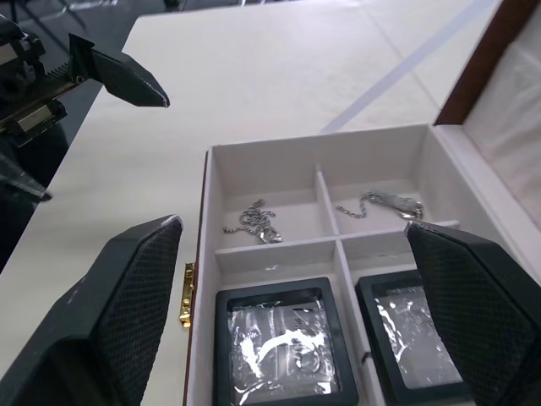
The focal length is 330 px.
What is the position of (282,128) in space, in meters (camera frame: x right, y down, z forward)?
(0.015, -0.078, 0.339)

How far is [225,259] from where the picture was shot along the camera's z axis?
214mm

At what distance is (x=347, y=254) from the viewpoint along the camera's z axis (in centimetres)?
22.0

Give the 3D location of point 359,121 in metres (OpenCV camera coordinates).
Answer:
(0.094, -0.084, 0.335)

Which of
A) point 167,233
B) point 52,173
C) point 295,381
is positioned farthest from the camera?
point 52,173

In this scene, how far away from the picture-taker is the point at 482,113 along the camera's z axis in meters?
0.212

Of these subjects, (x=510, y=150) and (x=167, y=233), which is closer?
(x=167, y=233)

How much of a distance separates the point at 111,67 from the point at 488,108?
0.761ft

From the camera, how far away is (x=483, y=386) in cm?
6.8

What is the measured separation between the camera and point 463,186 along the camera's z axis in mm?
198

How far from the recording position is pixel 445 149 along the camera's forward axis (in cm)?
21.6

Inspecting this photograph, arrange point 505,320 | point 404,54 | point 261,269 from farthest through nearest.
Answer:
point 404,54 > point 261,269 > point 505,320

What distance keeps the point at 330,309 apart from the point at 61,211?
0.251 metres

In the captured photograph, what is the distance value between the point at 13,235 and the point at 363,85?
38.3cm

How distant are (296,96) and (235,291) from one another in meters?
0.253

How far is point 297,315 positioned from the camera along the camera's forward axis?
197mm

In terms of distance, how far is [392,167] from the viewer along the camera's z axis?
0.256 metres

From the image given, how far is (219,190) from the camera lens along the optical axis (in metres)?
0.248

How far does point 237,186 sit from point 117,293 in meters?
0.205

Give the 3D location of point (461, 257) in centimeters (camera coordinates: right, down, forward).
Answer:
(4.4, 1.2, 7.4)

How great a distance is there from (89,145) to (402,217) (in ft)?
1.058

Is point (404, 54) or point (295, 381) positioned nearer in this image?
point (295, 381)

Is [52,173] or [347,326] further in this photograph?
[52,173]
